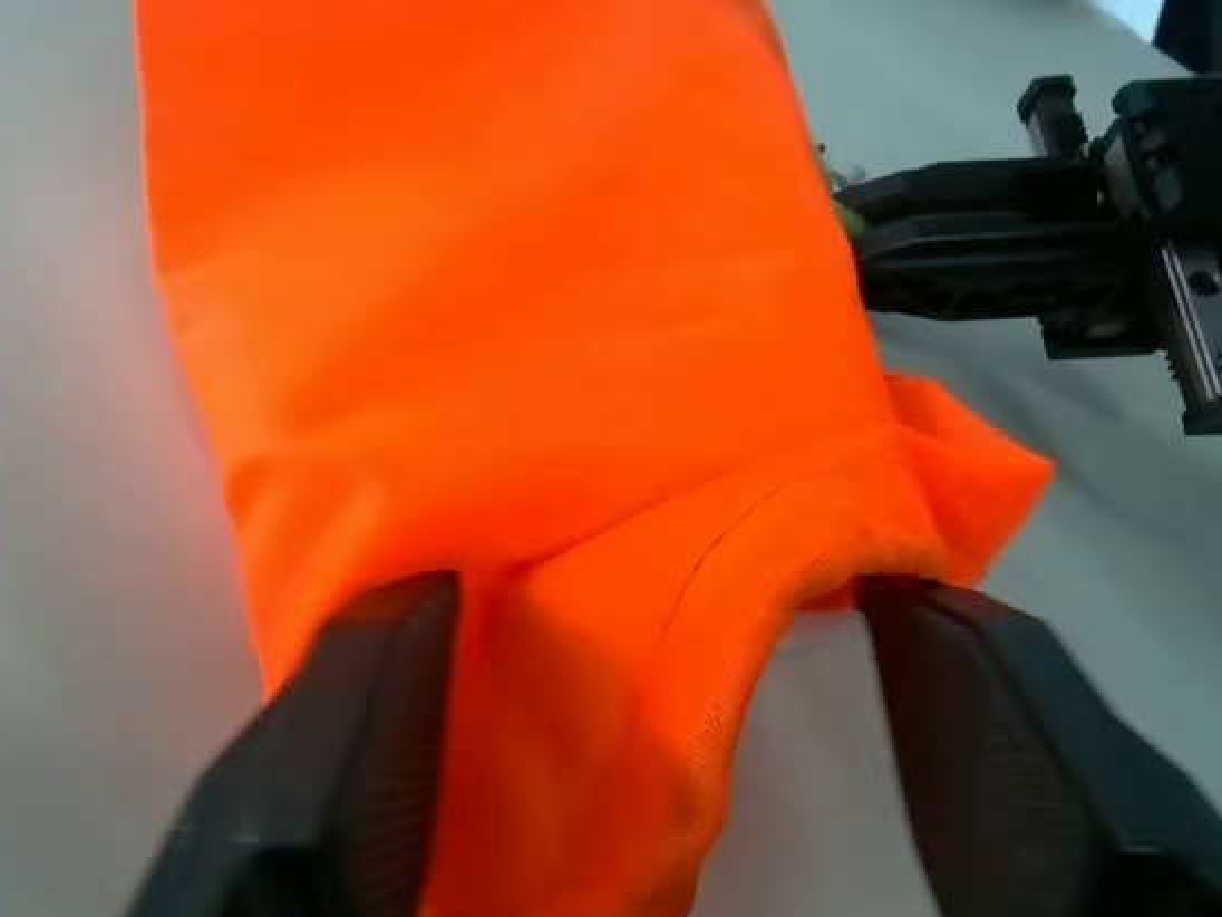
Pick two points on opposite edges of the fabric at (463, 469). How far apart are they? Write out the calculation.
True size ≈ 9.6 cm
Endpoints: (244, 584), (852, 268)
Size in pixels = √((852 − 244)² + (584 − 268)²) = 685 px
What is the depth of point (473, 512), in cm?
10.2
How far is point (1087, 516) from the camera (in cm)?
21.3
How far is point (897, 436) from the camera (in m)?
0.113
